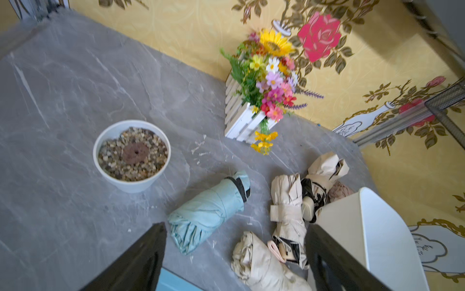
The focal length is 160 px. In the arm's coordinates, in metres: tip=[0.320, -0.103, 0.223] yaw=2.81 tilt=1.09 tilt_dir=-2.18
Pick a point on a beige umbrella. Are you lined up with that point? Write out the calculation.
Beige umbrella: pixel (289, 232)
Spot straight below the gripper: (170, 242)
Error right in the picture: about 0.213 m
Error up in the picture: about 0.015 m
Picture right, in the arm's axes = (cos(yaw), sin(yaw)) = (cos(2.81), sin(2.81)) = (-0.946, 0.326)
Picture up, in the arm's axes = (-sin(yaw), cos(yaw)) = (-0.326, -0.946)
Move = error right * picture right + error up * picture up = 0.213 * (-0.946, 0.326) + 0.015 * (-0.326, -0.946) = (-0.206, 0.055) m
New position = tip + move = (0.320, -0.103) + (-0.206, 0.055) = (0.114, -0.048) m
Distance to move = sqrt((-0.206)^2 + 0.055^2) = 0.213 m
Lined up (within 0.02 m)? 0.213 >= 0.02, so no
